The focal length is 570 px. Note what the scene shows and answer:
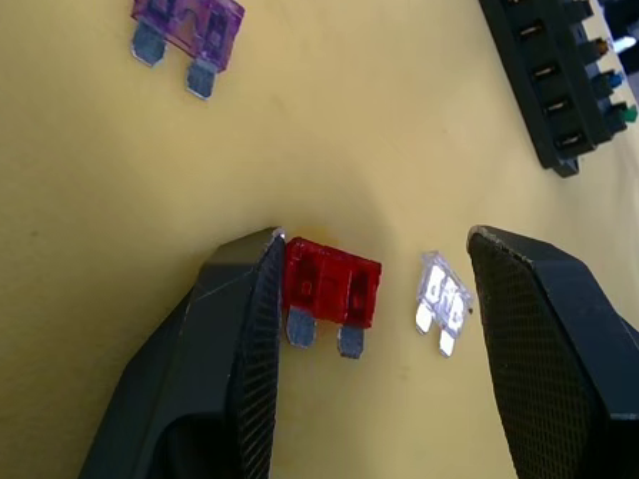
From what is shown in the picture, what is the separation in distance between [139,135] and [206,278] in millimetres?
27

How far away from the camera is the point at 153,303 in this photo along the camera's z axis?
8.1 centimetres

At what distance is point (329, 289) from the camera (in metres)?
0.101

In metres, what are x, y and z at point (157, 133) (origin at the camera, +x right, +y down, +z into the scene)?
(-0.025, -0.017, 0.087)

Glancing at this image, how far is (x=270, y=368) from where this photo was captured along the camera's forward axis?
7.7 cm

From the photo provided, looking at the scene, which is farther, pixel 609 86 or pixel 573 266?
pixel 609 86

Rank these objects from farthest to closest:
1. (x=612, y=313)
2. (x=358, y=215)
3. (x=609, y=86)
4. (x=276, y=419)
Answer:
(x=609, y=86)
(x=358, y=215)
(x=276, y=419)
(x=612, y=313)

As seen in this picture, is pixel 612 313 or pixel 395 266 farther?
pixel 395 266

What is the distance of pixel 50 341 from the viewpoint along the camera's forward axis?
7.0cm

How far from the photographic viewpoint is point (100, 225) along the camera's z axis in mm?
77

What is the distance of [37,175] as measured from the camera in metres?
0.072

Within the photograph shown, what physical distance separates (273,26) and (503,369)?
0.078 m

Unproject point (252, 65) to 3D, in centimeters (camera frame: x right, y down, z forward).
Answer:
(-1.3, -3.3, 10.6)

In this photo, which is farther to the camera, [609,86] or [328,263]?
[609,86]

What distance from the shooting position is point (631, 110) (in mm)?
234

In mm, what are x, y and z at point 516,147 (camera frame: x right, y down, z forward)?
(77, -36, 217)

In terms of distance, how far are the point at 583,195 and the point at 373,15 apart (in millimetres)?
178

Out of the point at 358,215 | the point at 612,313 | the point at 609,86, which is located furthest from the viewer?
the point at 609,86

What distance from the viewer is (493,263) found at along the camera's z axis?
0.088 metres

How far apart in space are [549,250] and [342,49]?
7.4cm

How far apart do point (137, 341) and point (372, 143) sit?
2.97 inches

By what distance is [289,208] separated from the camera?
0.107 meters

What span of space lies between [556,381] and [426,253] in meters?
0.076
